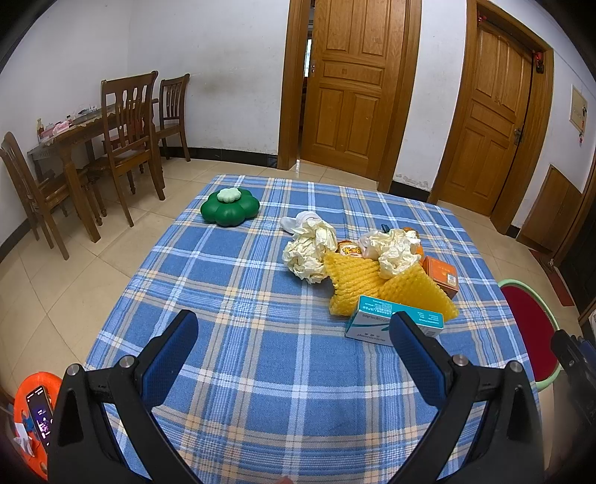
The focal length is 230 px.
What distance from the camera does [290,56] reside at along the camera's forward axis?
4.275 ft

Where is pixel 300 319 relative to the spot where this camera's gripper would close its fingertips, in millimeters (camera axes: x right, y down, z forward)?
(6, 42, 101)

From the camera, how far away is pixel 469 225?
5.102 ft

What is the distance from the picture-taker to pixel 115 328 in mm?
189

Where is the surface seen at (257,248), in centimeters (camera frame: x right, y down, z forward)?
(-5.2, 0.3, 31.2)

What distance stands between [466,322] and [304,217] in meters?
0.264

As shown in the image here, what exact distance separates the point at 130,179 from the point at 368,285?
1956 millimetres

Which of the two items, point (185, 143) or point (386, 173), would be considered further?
point (185, 143)

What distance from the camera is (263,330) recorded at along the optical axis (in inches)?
8.60

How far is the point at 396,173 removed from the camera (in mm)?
1664

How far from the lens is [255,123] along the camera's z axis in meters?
1.758

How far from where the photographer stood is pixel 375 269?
242 millimetres

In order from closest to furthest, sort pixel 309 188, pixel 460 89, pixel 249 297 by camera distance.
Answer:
pixel 249 297 < pixel 309 188 < pixel 460 89

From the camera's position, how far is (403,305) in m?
0.190

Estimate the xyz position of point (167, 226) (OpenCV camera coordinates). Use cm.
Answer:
(-79.3, -12.5, 125.7)

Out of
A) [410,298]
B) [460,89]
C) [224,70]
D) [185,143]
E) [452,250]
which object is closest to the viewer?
[410,298]

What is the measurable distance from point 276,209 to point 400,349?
331 mm

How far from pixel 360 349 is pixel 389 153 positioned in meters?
1.747

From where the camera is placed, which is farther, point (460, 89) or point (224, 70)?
point (224, 70)

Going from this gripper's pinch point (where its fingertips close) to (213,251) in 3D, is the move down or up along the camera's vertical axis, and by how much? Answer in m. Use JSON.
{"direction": "up", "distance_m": 0.028}

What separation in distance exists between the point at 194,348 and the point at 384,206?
1.351 ft

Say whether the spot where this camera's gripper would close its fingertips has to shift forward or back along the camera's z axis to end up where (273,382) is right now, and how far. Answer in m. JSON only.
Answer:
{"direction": "forward", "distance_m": 0.047}

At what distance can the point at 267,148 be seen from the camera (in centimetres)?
188.5

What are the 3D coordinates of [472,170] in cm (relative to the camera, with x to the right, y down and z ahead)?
(164.4, -70.1, 156.3)

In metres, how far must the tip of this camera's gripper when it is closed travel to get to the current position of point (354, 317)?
0.089

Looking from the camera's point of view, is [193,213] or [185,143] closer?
[193,213]

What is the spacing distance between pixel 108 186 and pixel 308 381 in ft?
8.170
